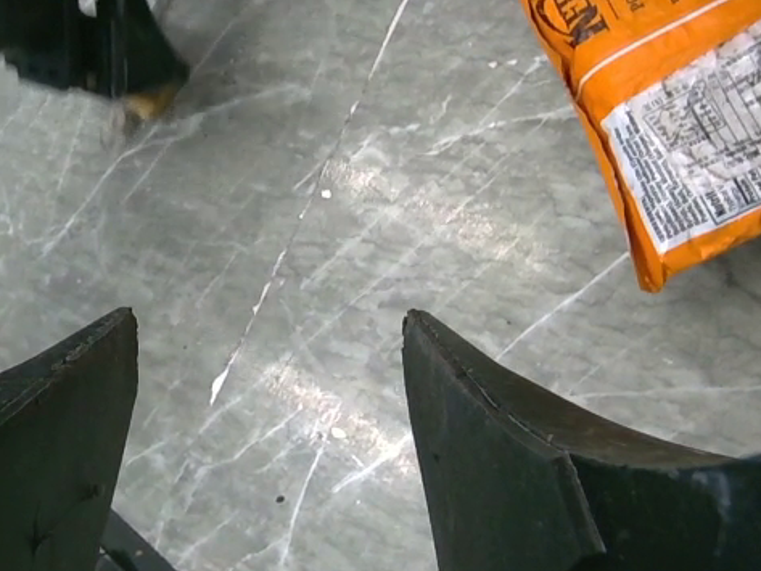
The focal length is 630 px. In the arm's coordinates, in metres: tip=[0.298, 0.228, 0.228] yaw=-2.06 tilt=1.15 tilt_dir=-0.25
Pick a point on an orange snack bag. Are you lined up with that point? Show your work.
Orange snack bag: pixel (674, 103)
Spot straight below the gripper: (480, 357)
Error right in the picture ≈ 0.098 m
Error up in the picture ≈ 0.096 m
Picture right, in the arm's axes = (cos(yaw), sin(yaw)) = (cos(-2.06), sin(-2.06)) = (-0.470, -0.883)
Picture up, in the arm's axes = (-sin(yaw), cos(yaw)) = (0.883, -0.470)
Move = error right * picture right + error up * picture up = 0.098 * (-0.470, -0.883) + 0.096 * (0.883, -0.470) = (0.039, -0.132) m
Target = tip + move = (0.298, 0.228) + (0.039, -0.132) = (0.337, 0.096) m
Length of the move = sqrt(0.039^2 + (-0.132)^2) = 0.138 m
Lined up (within 0.02 m)? 0.138 >= 0.02, so no
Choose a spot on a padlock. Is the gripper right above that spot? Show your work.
Padlock: pixel (148, 103)
Spot straight below the gripper: (480, 357)
Error right in the picture ≈ -0.214 m
Error up in the picture ≈ 0.179 m
Picture right, in the arm's axes = (cos(yaw), sin(yaw)) = (cos(-2.06), sin(-2.06)) = (-0.470, -0.883)
Picture up, in the arm's axes = (-sin(yaw), cos(yaw)) = (0.883, -0.470)
Move = error right * picture right + error up * picture up = -0.214 * (-0.470, -0.883) + 0.179 * (0.883, -0.470) = (0.259, 0.105) m
Target = tip + move = (0.298, 0.228) + (0.259, 0.105) = (0.557, 0.333) m
Length of the move = sqrt(0.259^2 + 0.105^2) = 0.279 m
Lined up (within 0.02 m)? 0.279 >= 0.02, so no
